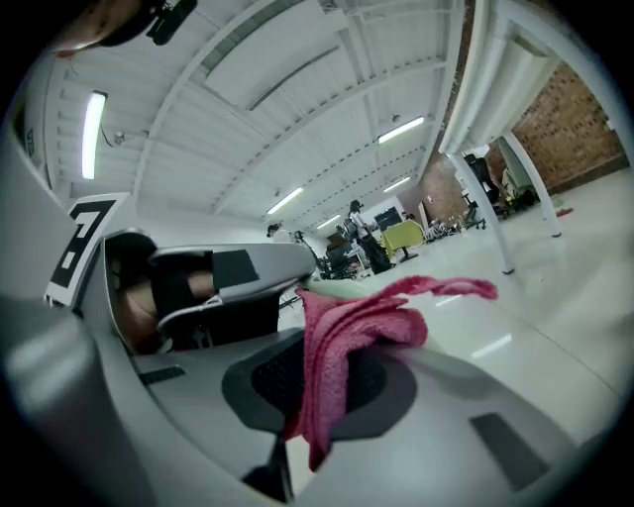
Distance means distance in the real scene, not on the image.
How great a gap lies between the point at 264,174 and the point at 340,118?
195.4cm

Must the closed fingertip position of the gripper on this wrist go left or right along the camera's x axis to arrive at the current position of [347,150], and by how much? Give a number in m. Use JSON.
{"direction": "right", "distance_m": 0.625}

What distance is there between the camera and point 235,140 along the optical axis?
1.909 metres

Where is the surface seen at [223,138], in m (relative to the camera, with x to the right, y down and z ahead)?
(-1.563, -1.852, 1.765)

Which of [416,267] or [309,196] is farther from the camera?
[309,196]

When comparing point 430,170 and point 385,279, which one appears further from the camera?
point 430,170

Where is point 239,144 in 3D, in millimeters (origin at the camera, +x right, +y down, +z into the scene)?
(-1404, -1883, 2015)

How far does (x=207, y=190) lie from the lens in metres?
2.580

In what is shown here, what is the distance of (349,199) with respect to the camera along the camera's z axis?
585.5cm

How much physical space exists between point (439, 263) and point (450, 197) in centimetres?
393.9

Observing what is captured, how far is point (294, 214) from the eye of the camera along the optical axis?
5.376 m

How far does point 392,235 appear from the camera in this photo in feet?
8.831

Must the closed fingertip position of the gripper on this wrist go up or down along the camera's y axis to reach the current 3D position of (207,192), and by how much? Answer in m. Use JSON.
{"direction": "up", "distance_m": 1.387}

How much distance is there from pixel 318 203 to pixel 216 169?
352.7cm

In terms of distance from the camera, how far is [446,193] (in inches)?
147.31

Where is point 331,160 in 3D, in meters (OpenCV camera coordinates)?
(0.240, -2.357, 3.400)

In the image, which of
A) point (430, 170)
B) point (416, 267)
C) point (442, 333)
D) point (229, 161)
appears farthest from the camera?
point (430, 170)

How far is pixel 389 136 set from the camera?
8.243 feet

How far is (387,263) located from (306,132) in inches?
118.11

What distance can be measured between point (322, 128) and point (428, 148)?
3.432 metres

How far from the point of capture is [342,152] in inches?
127.44

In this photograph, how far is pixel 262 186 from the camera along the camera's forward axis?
3.301 metres

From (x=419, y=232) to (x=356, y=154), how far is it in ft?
8.161

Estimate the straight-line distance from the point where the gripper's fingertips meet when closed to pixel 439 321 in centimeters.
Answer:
72.9

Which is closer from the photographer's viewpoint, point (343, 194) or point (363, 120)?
point (363, 120)

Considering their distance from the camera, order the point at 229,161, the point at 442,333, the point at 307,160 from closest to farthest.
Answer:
the point at 442,333 < the point at 229,161 < the point at 307,160

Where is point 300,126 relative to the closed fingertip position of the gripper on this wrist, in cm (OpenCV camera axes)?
(-34.9, -221.5, 194.6)
